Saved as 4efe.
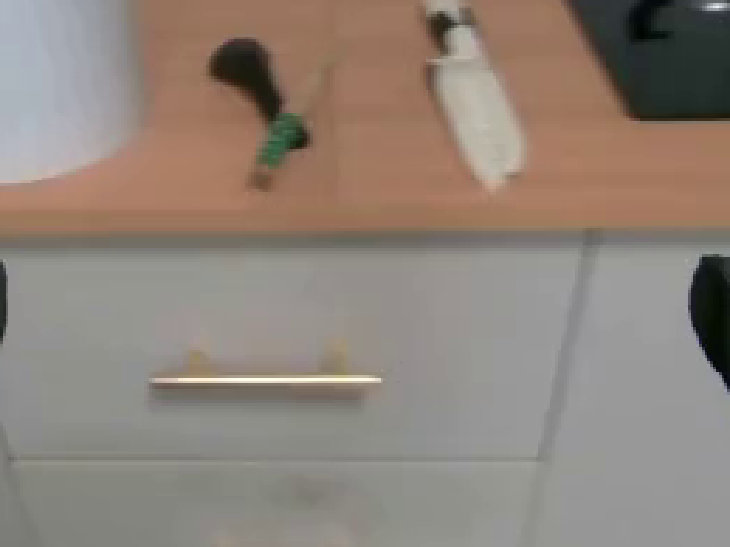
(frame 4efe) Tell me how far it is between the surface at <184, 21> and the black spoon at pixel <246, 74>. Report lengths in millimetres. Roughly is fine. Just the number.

126

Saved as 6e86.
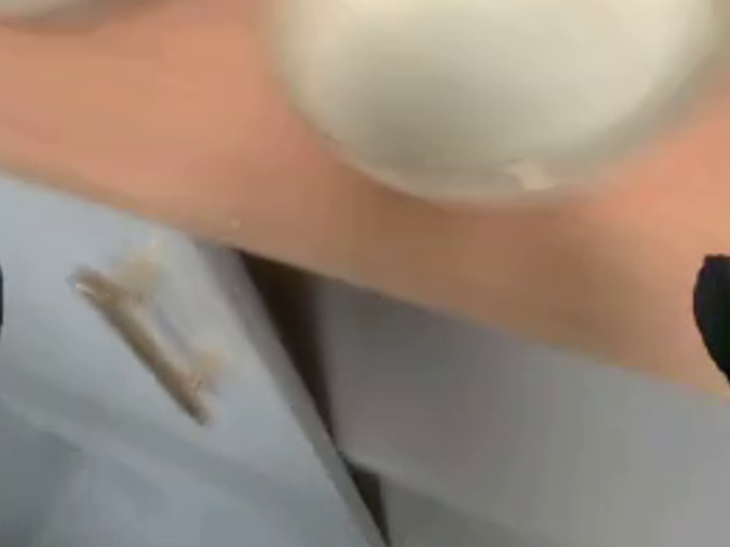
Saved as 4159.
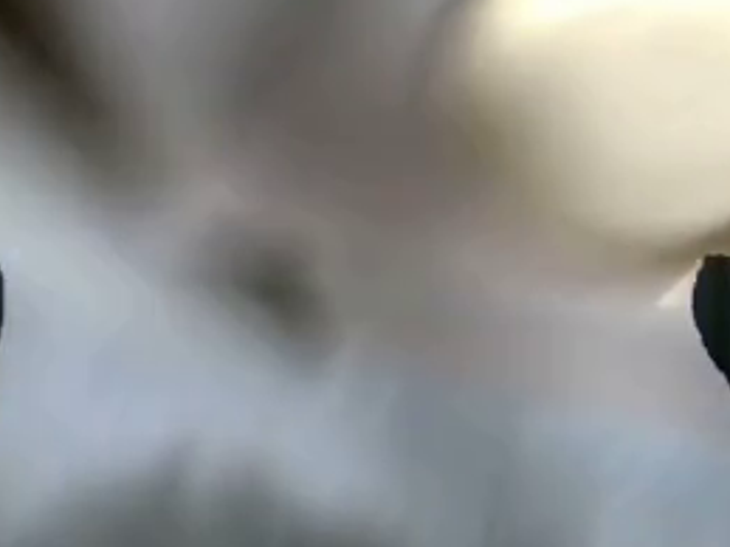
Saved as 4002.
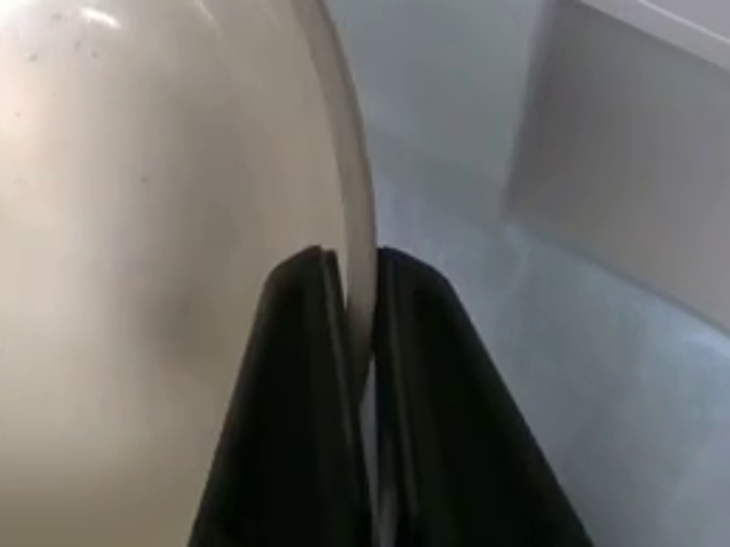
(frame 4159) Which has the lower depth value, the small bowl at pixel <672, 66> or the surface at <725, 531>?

small bowl at pixel <672, 66>

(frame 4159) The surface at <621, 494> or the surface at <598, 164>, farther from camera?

surface at <621, 494>

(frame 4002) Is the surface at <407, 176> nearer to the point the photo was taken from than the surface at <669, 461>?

Yes.

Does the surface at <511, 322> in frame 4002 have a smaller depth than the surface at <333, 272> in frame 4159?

No.

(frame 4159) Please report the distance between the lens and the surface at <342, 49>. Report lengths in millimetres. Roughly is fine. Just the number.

392

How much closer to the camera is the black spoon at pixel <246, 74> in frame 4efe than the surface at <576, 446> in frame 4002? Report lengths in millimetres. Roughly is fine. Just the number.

120

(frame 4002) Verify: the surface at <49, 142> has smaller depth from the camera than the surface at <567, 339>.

Yes.

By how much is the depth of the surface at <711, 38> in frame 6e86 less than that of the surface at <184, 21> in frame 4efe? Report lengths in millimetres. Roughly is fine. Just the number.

373

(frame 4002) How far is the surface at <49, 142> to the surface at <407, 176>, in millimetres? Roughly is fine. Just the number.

319

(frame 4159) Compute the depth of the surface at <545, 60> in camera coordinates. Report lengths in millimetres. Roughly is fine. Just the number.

373

